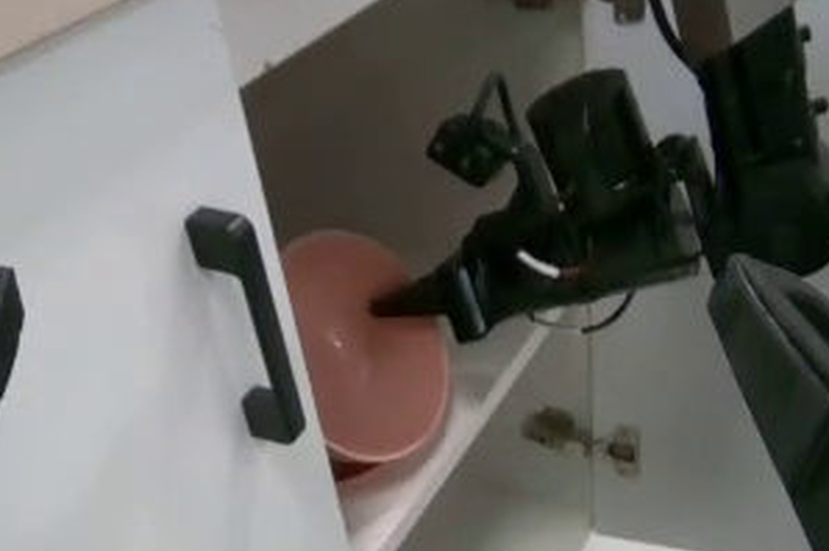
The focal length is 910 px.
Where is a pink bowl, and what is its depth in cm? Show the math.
Pixel: (376, 360)
Edges: (346, 236), (401, 457)
Size in pixels = √((401 − 346)² + (457 − 236)²) = 228 px
Real size ≈ 15.0 cm
Distance from the camera = focal length × real size / size in pixels = 910 × 15.0 / 228 = 59.9 cm
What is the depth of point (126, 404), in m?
0.282
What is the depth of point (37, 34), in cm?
21.9
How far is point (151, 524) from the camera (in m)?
0.301
